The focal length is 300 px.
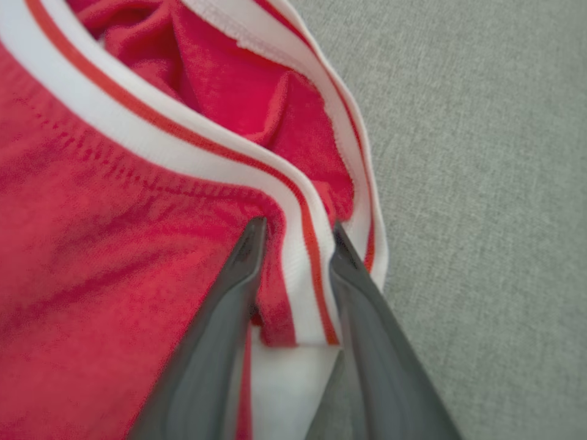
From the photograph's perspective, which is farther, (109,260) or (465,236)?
(465,236)

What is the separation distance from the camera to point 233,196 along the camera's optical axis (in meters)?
0.10

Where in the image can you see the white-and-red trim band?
(298,269)

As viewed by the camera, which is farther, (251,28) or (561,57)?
(561,57)

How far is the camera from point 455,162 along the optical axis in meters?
0.12

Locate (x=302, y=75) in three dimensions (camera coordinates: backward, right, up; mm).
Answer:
(-104, 3, 51)

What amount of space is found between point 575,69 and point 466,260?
0.13 meters

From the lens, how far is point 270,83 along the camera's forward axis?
105 millimetres

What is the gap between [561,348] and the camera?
0.348 ft

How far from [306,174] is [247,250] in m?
0.04

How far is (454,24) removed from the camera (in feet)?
0.47

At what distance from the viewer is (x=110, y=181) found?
0.09 meters

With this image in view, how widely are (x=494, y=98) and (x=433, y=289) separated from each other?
9.3cm

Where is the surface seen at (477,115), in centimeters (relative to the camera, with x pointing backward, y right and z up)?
(-12.7, 7.9, 4.5)

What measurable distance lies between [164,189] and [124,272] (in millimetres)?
28

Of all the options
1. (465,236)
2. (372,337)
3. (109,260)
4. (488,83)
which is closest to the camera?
(372,337)

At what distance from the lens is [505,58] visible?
14.0 centimetres

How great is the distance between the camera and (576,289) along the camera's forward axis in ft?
0.37
